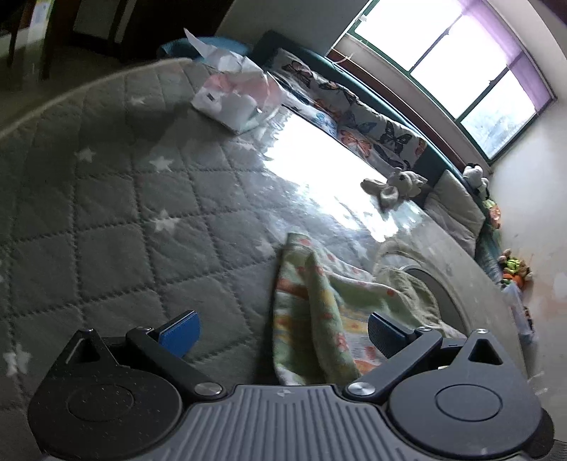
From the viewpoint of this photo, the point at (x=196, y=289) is 17.0 centimetres away.
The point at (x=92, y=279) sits 13.1 centimetres from the camera.
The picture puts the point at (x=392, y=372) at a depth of 6.6 centimetres.
